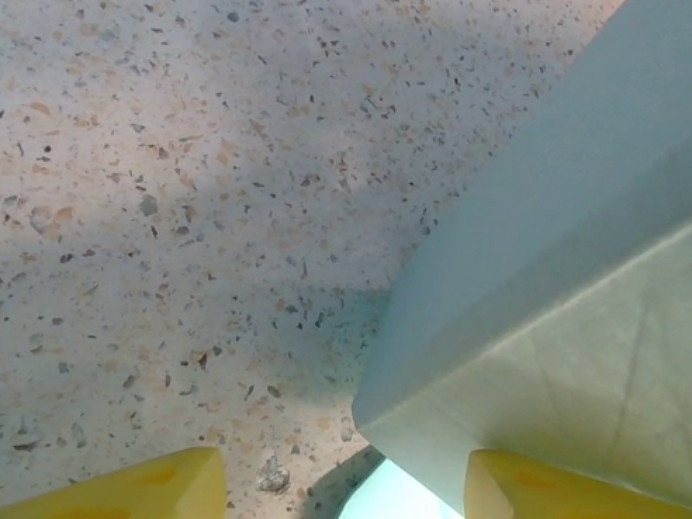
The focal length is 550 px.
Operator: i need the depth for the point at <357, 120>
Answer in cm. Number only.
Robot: 17
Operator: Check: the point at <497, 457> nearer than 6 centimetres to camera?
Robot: No
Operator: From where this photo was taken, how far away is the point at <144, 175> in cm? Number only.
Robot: 13
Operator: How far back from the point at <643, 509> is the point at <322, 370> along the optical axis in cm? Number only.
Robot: 7
